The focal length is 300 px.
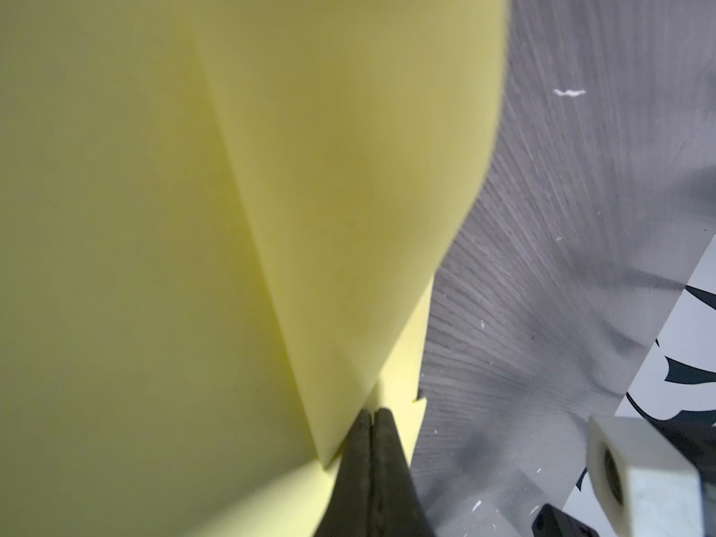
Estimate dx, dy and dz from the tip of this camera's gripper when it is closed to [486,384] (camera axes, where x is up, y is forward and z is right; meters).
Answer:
(-0.005, 0.052, 0.061)

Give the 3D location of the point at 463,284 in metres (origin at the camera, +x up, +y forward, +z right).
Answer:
(-0.005, 0.105, 0.037)

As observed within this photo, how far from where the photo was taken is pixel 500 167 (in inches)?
3.63

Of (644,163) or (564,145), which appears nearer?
(564,145)

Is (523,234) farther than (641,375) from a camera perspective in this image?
No

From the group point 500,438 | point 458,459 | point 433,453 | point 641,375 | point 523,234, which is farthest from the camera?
point 641,375

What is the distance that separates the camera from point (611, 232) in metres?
0.177

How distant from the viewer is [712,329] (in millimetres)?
530

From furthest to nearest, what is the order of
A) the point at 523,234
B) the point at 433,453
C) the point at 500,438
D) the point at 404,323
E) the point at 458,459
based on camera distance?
the point at 500,438 → the point at 458,459 → the point at 433,453 → the point at 523,234 → the point at 404,323

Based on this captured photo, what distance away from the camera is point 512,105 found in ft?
0.279

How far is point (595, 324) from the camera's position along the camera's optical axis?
9.17 inches

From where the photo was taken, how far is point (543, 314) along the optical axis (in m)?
0.159

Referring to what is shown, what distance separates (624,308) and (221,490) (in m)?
0.347

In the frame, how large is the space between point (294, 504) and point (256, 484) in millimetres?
20

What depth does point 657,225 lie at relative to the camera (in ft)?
0.799

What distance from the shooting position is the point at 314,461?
89mm

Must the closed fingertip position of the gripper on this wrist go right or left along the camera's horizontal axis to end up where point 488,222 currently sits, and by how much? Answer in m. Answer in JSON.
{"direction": "right", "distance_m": 0.042}

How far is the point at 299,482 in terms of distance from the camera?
0.089 metres

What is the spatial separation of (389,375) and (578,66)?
0.116 meters

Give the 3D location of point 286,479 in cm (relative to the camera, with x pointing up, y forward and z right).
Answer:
(-5.4, 8.4, -1.9)

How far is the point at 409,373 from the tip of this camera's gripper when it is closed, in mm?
22

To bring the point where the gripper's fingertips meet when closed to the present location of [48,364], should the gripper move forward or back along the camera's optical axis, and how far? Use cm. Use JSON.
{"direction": "back", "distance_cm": 5.0}

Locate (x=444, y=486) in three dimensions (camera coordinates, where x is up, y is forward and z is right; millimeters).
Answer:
(-108, 162, 46)

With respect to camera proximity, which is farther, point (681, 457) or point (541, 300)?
point (541, 300)

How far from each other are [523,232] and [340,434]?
9.6 centimetres

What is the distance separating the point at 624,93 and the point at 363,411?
0.531 feet

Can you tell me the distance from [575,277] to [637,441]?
8.1 centimetres
